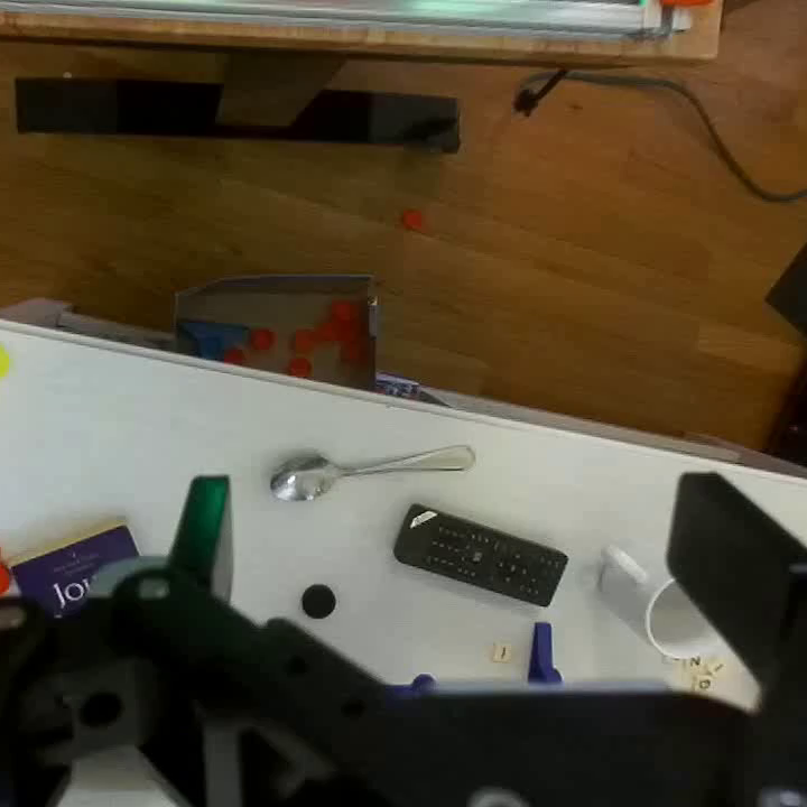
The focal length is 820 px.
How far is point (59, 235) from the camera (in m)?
1.34
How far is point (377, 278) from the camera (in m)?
1.43
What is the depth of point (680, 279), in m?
1.49
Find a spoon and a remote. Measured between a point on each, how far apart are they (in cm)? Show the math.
Spoon: at (308, 479), depth ≈ 71.8 cm
Remote: at (480, 558), depth ≈ 75.4 cm
Offset in the image plane ≈ 17.5 cm
Depth offset = 75.4 - 71.8 = 3.6 cm
Distance = √(offset in the image plane² + depth offset²) = √(17.5² + 3.6²) = 17.9 cm
